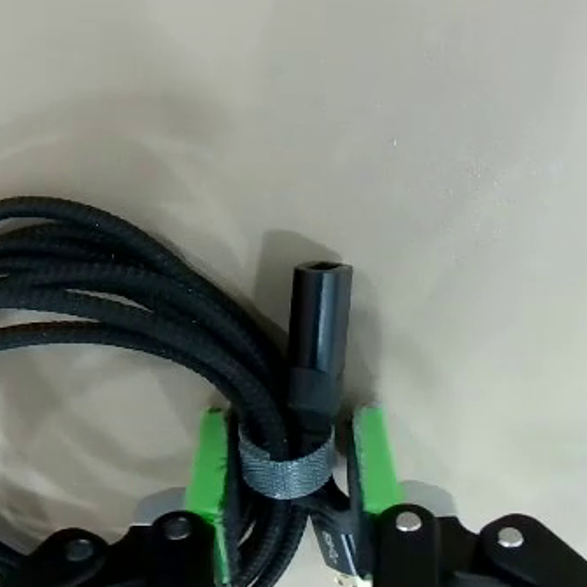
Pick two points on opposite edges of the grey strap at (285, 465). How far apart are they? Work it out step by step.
Actual size ≈ 2.1 cm
Edges: (243, 464), (332, 468)
Apparent size = √((332 − 243)² + (468 − 464)²) = 89 px
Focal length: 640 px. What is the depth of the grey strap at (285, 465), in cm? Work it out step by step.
Distance = focal length × actual size / apparent size = 640 × 2.1 / 89 = 15.1 cm
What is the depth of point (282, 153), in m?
0.136
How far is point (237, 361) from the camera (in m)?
0.137
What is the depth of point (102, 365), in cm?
15.1
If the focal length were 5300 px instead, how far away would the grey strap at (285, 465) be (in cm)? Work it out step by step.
Distance = focal length × actual size / apparent size = 5300 × 2.1 / 89 = 125.1 cm
